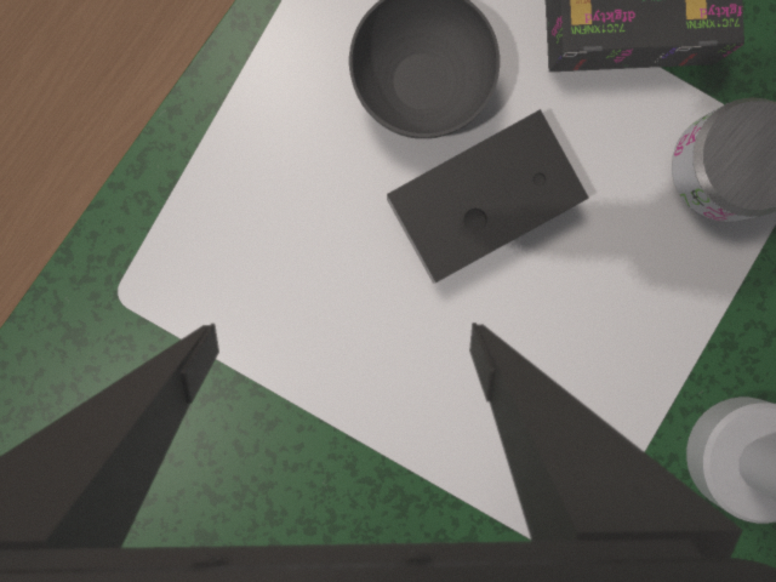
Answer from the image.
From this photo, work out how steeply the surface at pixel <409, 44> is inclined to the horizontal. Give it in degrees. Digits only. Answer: 28
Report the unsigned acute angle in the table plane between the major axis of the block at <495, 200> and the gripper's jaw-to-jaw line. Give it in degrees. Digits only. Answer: 29
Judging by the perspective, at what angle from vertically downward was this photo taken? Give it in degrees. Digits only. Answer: 0
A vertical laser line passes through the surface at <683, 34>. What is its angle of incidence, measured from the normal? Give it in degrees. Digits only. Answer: 0
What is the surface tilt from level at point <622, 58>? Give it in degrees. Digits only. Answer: 90
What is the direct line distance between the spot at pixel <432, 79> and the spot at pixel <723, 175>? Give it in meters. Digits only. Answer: 0.221
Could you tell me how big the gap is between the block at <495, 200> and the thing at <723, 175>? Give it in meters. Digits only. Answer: 0.075
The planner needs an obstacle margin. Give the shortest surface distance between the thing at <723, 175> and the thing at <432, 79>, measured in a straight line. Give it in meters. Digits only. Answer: 0.149
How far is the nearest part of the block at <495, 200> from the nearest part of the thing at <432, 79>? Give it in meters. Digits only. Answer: 0.015
